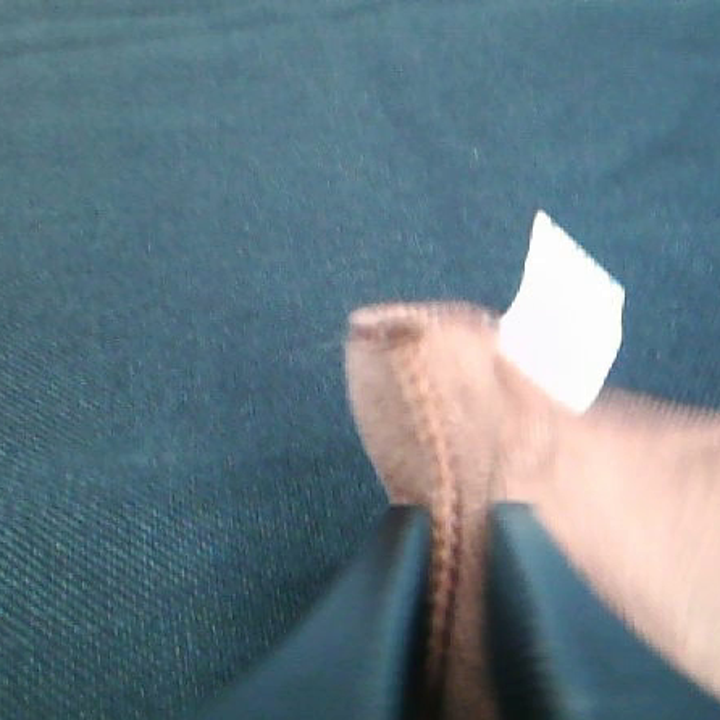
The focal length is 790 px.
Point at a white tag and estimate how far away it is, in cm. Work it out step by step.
Location: (560, 323)
Endpoints: (515, 297), (621, 332)
Size in pixels = √((621 - 515)² + (332 - 297)²) = 112 px
True size ≈ 3.3 cm
Distance from the camera = focal length · true size / size in pixels = 790 · 3.3 / 112 = 23.3 cm
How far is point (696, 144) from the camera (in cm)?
29.4
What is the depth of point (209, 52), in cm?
34.6
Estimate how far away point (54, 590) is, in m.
0.17
